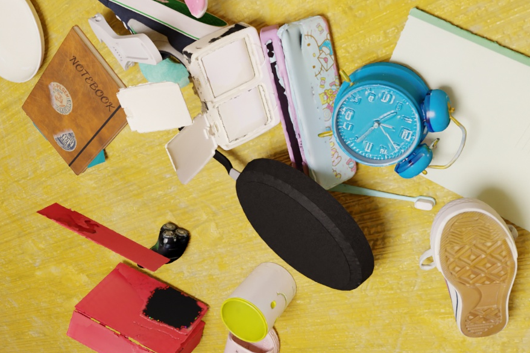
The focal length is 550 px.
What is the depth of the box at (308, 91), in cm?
69.4
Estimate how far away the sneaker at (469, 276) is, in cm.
67.2
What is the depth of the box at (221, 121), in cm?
67.7
